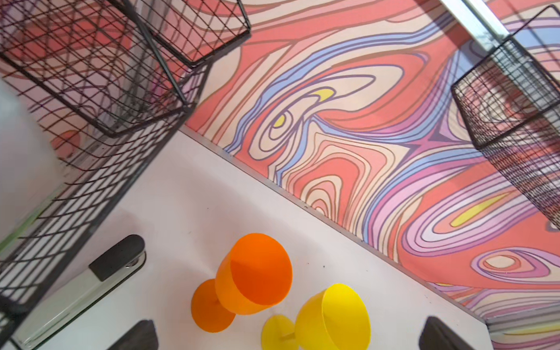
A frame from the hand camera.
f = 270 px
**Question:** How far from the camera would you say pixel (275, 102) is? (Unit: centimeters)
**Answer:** I'd say 53 centimeters.

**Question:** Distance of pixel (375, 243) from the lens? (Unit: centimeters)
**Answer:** 74 centimeters from the camera.

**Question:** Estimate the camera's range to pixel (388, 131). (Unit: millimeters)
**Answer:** That's 528 millimeters.

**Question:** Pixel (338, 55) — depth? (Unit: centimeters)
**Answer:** It's 46 centimeters away.

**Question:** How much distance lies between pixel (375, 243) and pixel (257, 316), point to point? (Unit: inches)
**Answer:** Roughly 17 inches.

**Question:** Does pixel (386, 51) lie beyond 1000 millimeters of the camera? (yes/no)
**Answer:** no

